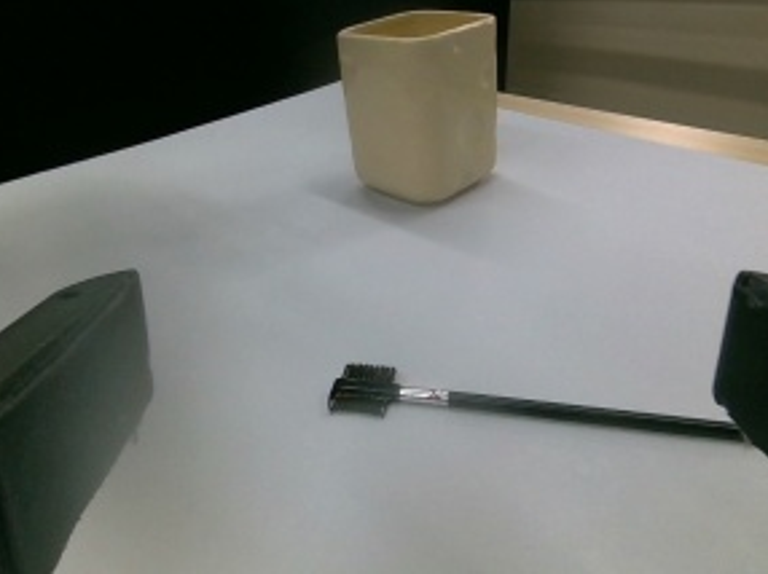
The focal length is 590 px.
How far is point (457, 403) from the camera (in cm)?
23.3
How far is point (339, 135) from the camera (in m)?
0.538
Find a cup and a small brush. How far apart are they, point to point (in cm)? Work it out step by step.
Cup: pixel (420, 54), depth ~ 33.3 cm
Small brush: pixel (363, 392), depth ~ 24.2 cm
Offset across the image ~ 17.4 cm
Depth offset = 33.3 - 24.2 = 9.1 cm
Distance = sqrt(offset across the image**2 + depth offset**2) = sqrt(17.4**2 + 9.1**2) = 19.6 cm
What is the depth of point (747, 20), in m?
1.253
